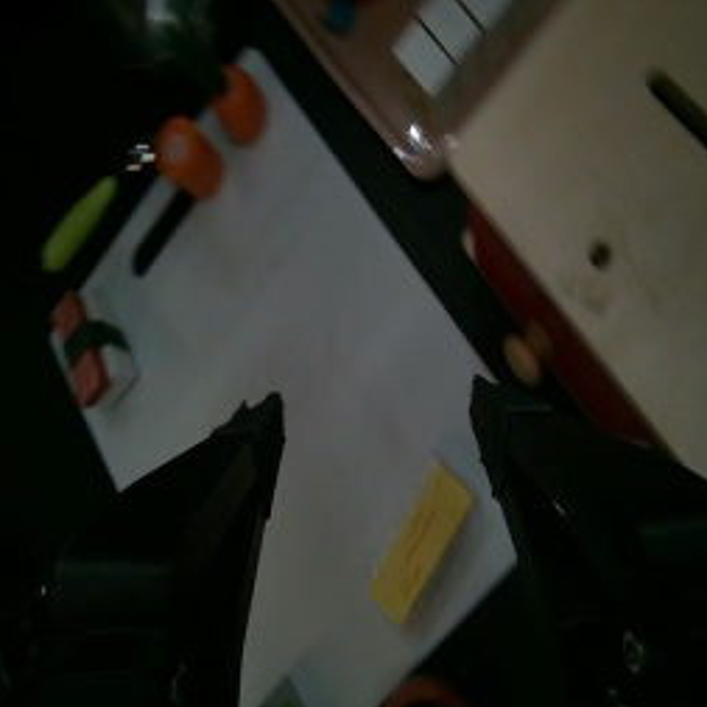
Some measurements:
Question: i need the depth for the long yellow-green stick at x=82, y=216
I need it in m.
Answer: 0.376 m

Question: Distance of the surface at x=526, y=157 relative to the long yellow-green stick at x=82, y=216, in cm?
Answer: 36.1 cm

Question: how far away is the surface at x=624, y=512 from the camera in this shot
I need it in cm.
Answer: 7.4 cm

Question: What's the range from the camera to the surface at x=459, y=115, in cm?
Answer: 31.4 cm

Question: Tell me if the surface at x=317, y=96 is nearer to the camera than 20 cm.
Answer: no

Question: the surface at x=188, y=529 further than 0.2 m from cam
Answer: no

